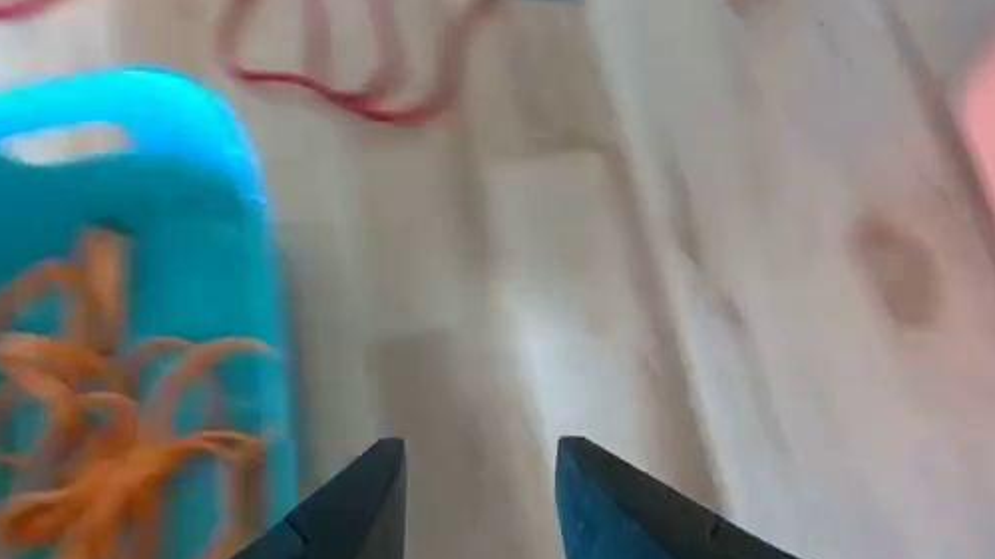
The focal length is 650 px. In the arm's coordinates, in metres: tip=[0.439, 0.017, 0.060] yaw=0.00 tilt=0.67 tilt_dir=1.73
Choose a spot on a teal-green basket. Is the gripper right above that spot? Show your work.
Teal-green basket: pixel (28, 333)
Going straight down, the gripper lands at: (502, 505)
Offset right in the image ≈ -0.136 m
Offset up in the image ≈ 0.051 m
Image right, in the arm's axes = (cos(yaw), sin(yaw)) = (cos(0.00), sin(0.00)) = (1.000, 0.000)
Image up, in the arm's axes = (-sin(yaw), cos(yaw)) = (0.000, 1.000)
Move = offset right × image right + offset up × image up = -0.136 × (1.000, 0.000) + 0.051 × (0.000, 1.000) = (-0.136, 0.051) m
New position = tip + move = (0.439, 0.017) + (-0.136, 0.051) = (0.303, 0.068) m
Length of the move = √((-0.136)² + 0.051²) = 0.145 m
Lined up (within 0.02 m)? 0.145 ≥ 0.02, so no
